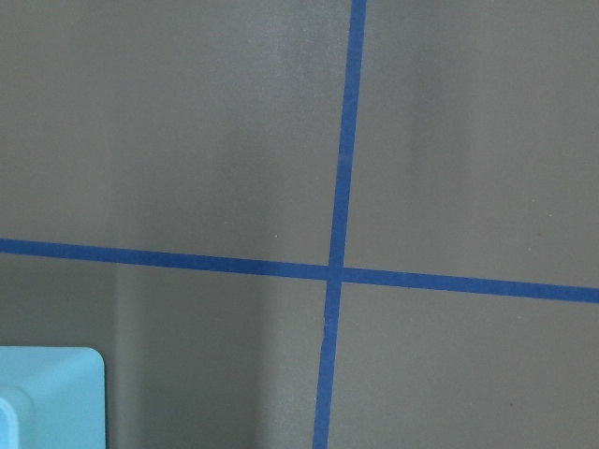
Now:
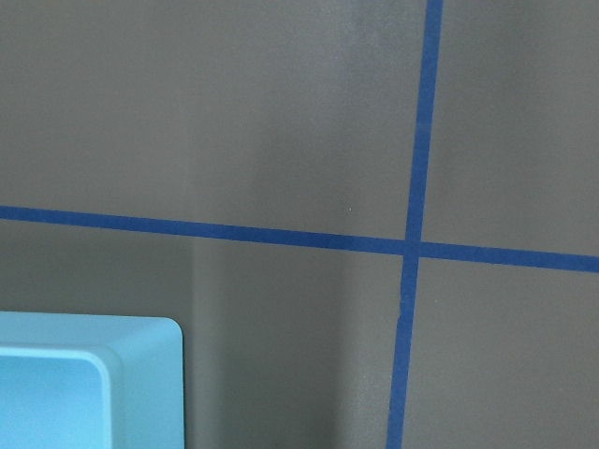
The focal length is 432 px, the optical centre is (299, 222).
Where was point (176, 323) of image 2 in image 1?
[97, 352]
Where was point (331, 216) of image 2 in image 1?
[258, 242]
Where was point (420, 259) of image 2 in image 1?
[343, 284]
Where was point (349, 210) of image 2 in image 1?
[275, 236]
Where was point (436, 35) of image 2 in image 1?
[357, 71]
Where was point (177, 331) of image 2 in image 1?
[98, 361]
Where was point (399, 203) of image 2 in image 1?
[322, 230]
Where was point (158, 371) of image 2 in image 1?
[75, 406]
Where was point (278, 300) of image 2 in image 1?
[204, 326]
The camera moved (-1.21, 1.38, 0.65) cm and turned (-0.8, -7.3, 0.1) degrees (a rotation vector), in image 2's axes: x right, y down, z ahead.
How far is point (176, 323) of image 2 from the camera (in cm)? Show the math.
Same point in image 1: (97, 352)
Lens distortion: small
With the camera's turn undone = (97, 352) rotated by (0.8, 7.3, -0.1) degrees = (161, 340)
Disparity in y = 340 - 323 = 17 px
Pixels from centre = 340 - 222 = 118 px
Depth = (focal length * move down - pixels from centre * move ahead) / disparity = (432 * 1.38 - 118 * 0.65) / 17 = (596.16 - 76.7) / 17 = 519.46 / 17 = 30.6 cm
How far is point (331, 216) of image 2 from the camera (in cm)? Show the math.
Same point in image 1: (258, 242)
Lens distortion: small
With the camera's turn undone = (258, 242) rotated by (0.8, 7.3, -0.1) degrees = (313, 236)
Disparity in y = 236 - 216 = 20 px
Pixels from centre = 236 - 222 = 14 px
Depth = (focal length * move down - pixels from centre * move ahead) / disparity = (432 * 1.38 - 14 * 0.65) / 20 = (596.16 - 9.1) / 20 = 587.06 / 20 = 29.4 cm
